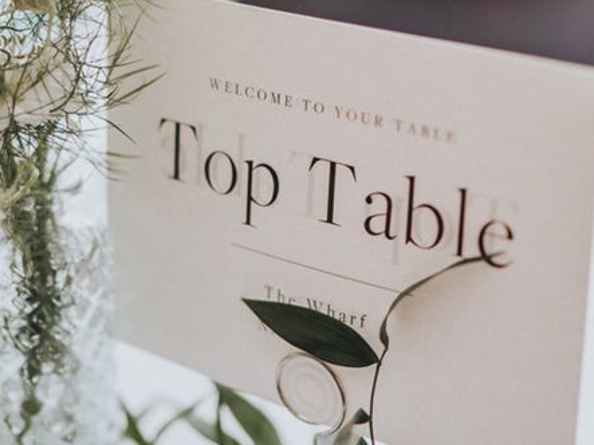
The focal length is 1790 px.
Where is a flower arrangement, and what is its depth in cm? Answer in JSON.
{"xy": [16, 126], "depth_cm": 55.3}
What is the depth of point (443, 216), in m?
0.546
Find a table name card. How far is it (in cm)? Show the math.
Pixel: (364, 219)
Edges: (126, 46), (581, 343)
Span in the image = sqrt((581 - 126)**2 + (343 - 46)**2) = 543 px
True span ~ 17.0 cm
Distance from the camera = focal length * true span / span in the image = 1790 * 17.0 / 543 = 56.0 cm
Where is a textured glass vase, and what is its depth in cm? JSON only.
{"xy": [48, 382], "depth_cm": 61.2}
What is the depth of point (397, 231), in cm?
55.6
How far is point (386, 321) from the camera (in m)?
0.558
